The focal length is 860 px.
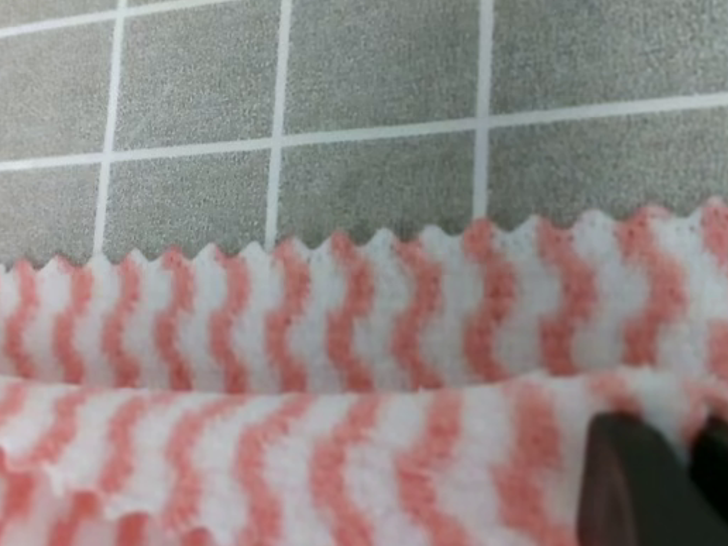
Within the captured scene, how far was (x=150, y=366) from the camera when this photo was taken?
0.196 meters

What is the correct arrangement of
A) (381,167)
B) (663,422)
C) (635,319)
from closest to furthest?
1. (663,422)
2. (635,319)
3. (381,167)

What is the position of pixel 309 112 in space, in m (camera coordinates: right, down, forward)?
(-0.012, -0.037, 0.196)

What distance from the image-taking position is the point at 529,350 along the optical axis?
16.8 centimetres

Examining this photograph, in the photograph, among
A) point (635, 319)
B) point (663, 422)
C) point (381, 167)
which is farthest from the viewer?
point (381, 167)

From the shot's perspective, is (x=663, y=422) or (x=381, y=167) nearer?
(x=663, y=422)

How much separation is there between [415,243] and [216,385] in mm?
54

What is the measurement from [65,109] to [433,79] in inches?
3.88

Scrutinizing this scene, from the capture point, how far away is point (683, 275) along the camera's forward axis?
0.532 feet

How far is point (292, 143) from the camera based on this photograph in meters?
0.196

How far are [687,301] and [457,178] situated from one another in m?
0.050

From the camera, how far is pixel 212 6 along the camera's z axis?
0.213 meters

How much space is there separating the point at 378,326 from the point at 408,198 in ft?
0.092

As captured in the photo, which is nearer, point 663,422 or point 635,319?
point 663,422

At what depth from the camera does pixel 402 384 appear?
0.175 metres

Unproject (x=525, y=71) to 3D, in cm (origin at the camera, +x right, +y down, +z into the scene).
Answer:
(3.3, -4.1, 18.1)

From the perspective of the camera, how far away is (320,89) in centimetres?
19.7

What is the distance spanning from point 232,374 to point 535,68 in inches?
3.58

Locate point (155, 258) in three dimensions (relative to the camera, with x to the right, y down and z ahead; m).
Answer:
(-0.050, -0.003, 0.202)

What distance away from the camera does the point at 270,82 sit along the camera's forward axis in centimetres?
20.2

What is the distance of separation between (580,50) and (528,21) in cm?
1.3

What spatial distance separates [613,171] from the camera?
0.560 feet
